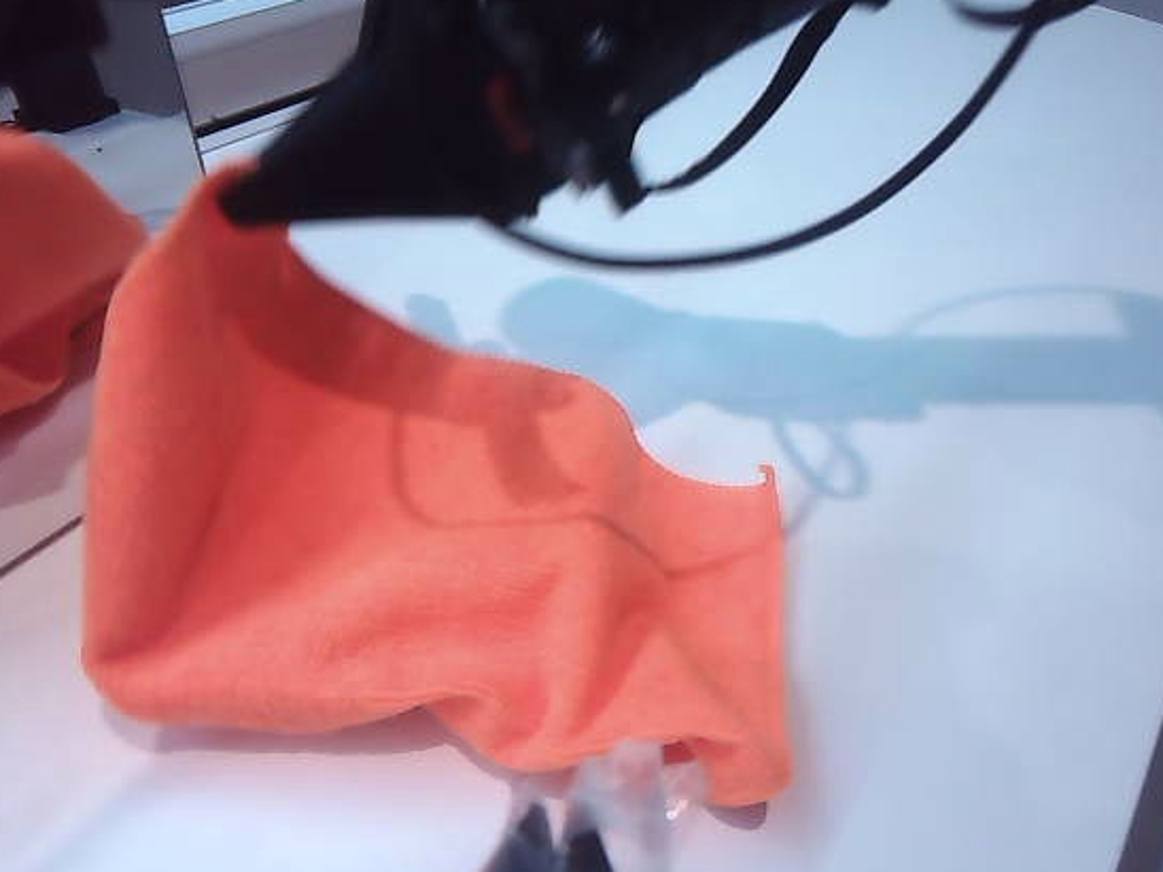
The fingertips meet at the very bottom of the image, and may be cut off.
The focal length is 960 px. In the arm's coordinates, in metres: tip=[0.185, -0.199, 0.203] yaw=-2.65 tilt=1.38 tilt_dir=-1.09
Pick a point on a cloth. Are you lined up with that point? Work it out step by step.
Cloth: pixel (359, 522)
Where the gripper would land if lowered vertically: below the picture
Error right in the picture ≈ -0.080 m
Error up in the picture ≈ 0.177 m
Picture right, in the arm's axes = (cos(yaw), sin(yaw)) = (cos(-2.65), sin(-2.65)) = (-0.882, -0.472)
Picture up, in the arm's axes = (-sin(yaw), cos(yaw)) = (0.472, -0.882)
Move = error right · picture right + error up · picture up = -0.080 · (-0.882, -0.472) + 0.177 · (0.472, -0.882) = (0.154, -0.118) m
Goal = tip + move = (0.185, -0.199) + (0.154, -0.118) = (0.339, -0.317) m
Distance to move = √(0.154² + (-0.118)²) = 0.194 m
Lined up (within 0.02 m)? 0.194 ≥ 0.02, so no
